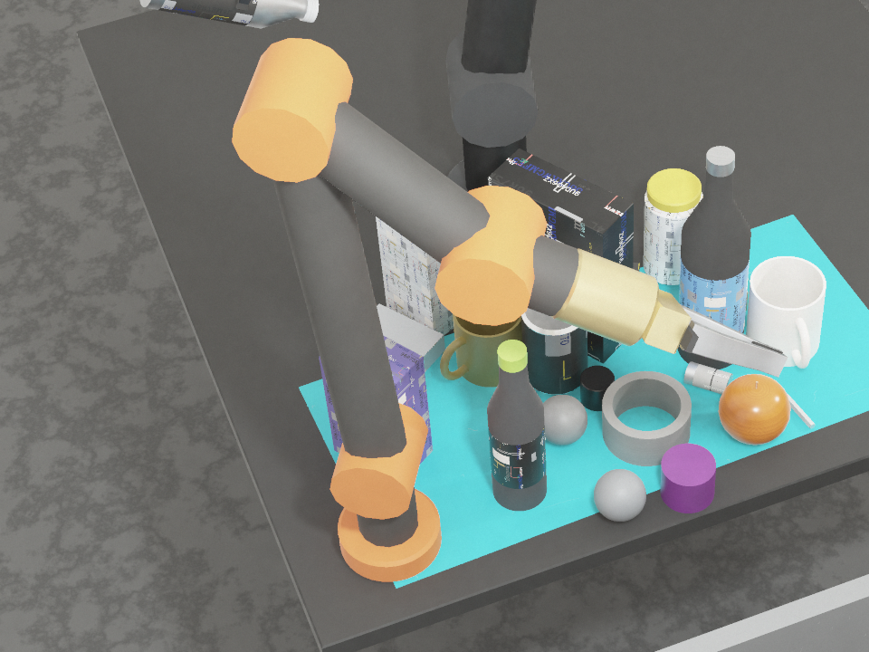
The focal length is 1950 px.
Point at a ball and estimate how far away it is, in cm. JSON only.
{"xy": [564, 419], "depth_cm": 215.4}
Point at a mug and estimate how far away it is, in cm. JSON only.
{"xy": [787, 292], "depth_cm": 227.7}
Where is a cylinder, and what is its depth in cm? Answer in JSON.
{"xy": [688, 478], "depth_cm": 209.1}
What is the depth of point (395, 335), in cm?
228.7
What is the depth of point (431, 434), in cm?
217.9
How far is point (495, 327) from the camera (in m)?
2.298
